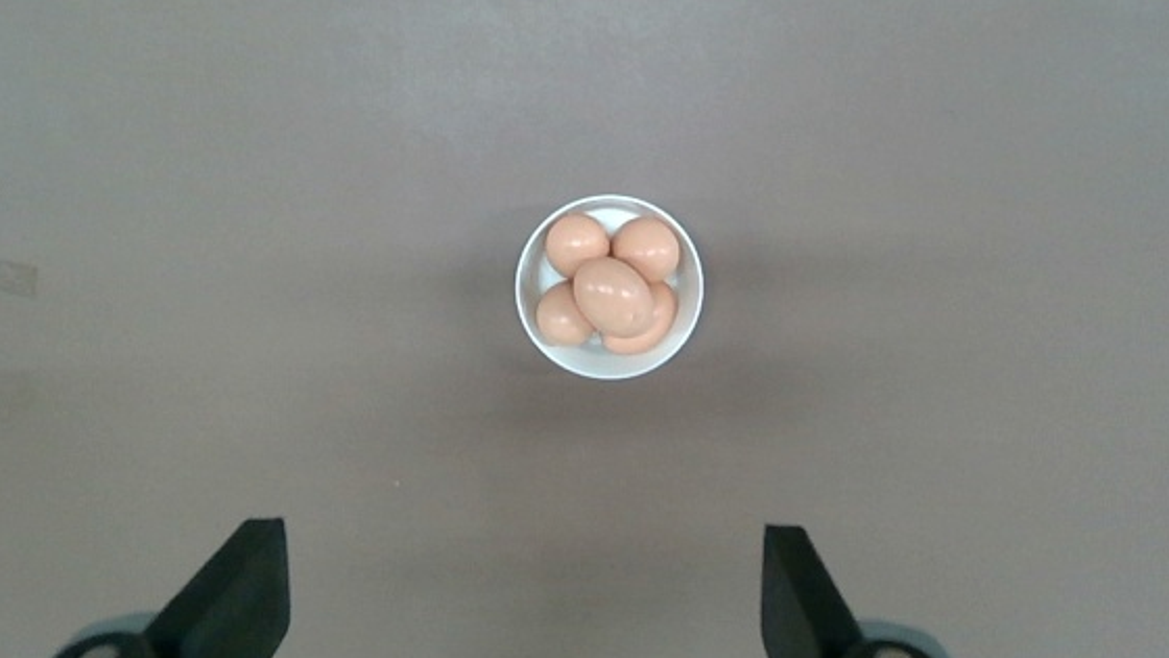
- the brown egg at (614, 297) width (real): 4.7cm
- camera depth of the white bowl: 52.5cm
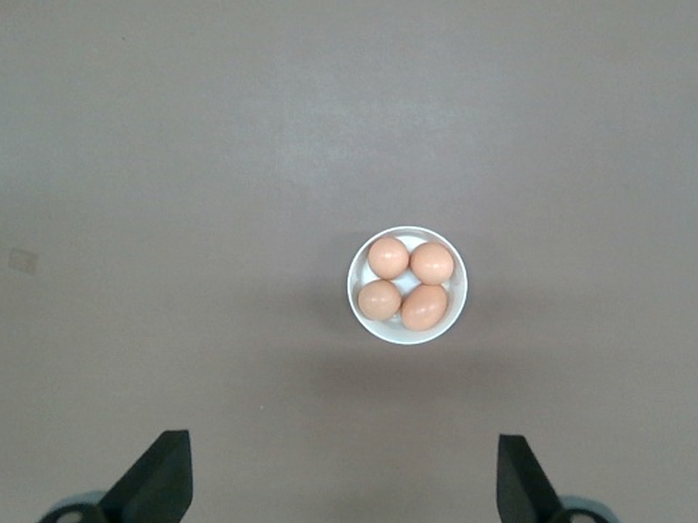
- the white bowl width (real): 11.9cm
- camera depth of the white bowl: 52.7cm
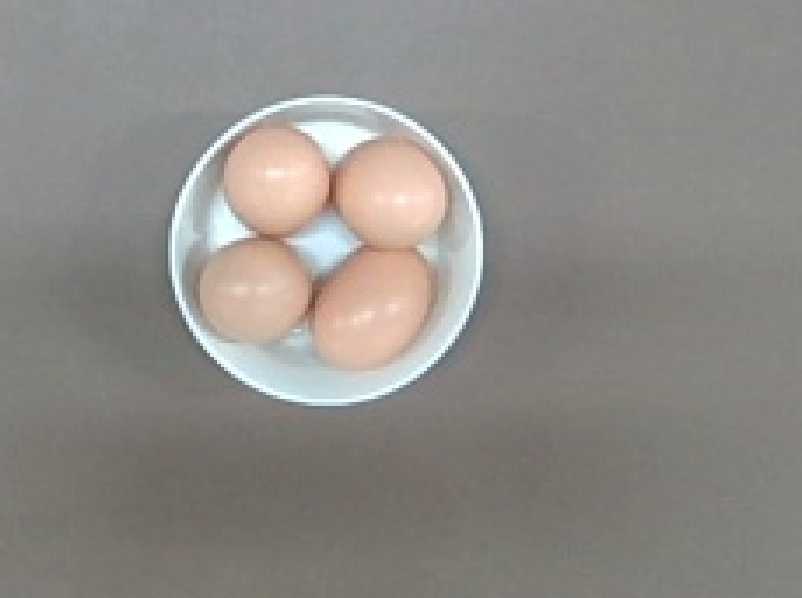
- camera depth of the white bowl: 52.4cm
